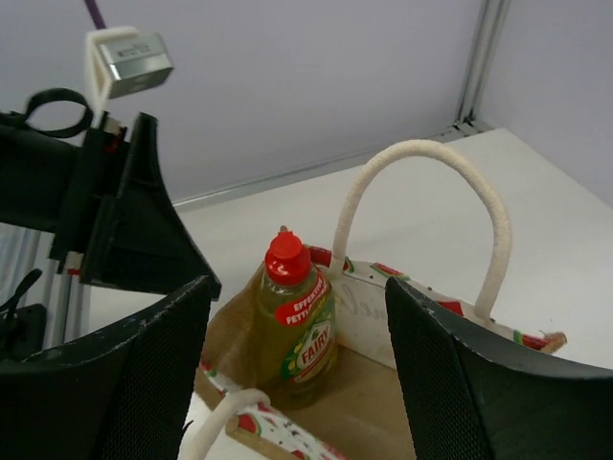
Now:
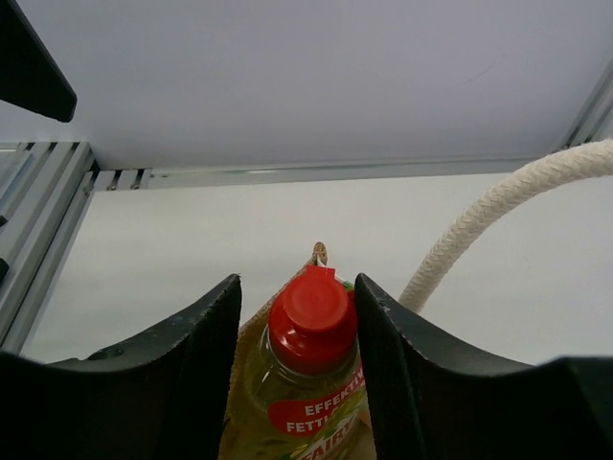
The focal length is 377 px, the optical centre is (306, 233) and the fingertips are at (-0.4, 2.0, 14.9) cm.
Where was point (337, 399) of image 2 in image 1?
[309, 298]
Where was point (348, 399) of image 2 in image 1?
[316, 300]
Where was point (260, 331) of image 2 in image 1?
[260, 279]
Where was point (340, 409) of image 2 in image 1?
[313, 307]
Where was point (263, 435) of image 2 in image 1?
[275, 332]
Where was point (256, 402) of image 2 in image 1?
[268, 313]
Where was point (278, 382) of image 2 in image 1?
[277, 296]
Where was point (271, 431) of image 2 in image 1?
[279, 328]
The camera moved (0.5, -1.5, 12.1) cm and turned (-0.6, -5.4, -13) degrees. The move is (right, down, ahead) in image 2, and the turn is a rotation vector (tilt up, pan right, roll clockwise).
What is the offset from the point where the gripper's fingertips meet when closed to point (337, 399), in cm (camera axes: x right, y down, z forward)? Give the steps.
In image 1: (309, 298)
Lens distortion: small
Corrected for the turn = (309, 298) rotated by (0.6, 5.4, 13) degrees = (330, 297)
Disparity in y = 297 − 399 = -102 px
Pixels from centre = 297 − 233 = 64 px
Depth = (focal length × move down − pixels from centre × move ahead) ÷ disparity = (377 × (-1.5) − 64 × 12.1) ÷ (-102) = (-565.5 − 774.4) ÷ (-102) = -1339.9 ÷ (-102) = 13.1 cm
Right of the camera = (x − centre x) × depth ÷ focal length = (337 − 306) × 13.1 ÷ 377 = 1.1 cm
Down from the camera = (y − centre y) × depth ÷ focal length = (399 − 233) × 13.1 ÷ 377 = 5.8 cm
From the fingertips = (right, down, depth) − fingertips = (1.1, 5.8, 13.1) − (-0.4, 2.0, 14.9) = (1.5, 3.8, -1.8) cm
Between the fingers? maybe
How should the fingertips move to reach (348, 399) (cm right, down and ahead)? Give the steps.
In image 1: (316, 300)
Lens distortion: small
Corrected for the turn = (316, 300) rotated by (0.6, 5.4, 13) degrees = (336, 301)
Disparity in y = 301 − 399 = -98 px
Pixels from centre = 301 − 233 = 68 px
Depth = (focal length × move down − pixels from centre × move ahead) ÷ disparity = (377 × (-1.5) − 68 × 12.1) ÷ (-98) = (-565.5 − 822.8) ÷ (-98) = -1388.3 ÷ (-98) = 14.2 cm
Right of the camera = (x − centre x) × depth ÷ focal length = (348 − 306) × 14.2 ÷ 377 = 1.6 cm
Down from the camera = (y − centre y) × depth ÷ focal length = (399 − 233) × 14.2 ÷ 377 = 6.3 cm
From the fingertips = (right, down, depth) − fingertips = (1.6, 6.3, 14.2) − (-0.4, 2.0, 14.9) = (2.0, 4.3, -0.7) cm
Between the fingers? no
